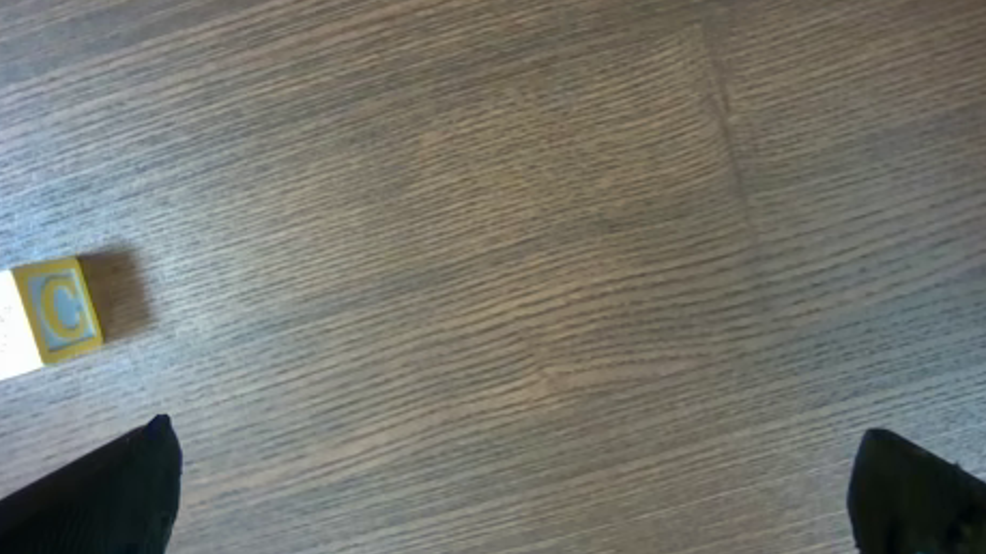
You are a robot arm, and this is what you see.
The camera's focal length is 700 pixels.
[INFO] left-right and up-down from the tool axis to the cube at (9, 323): 14 cm left; 4 cm down.
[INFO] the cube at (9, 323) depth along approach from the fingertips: 9 cm.
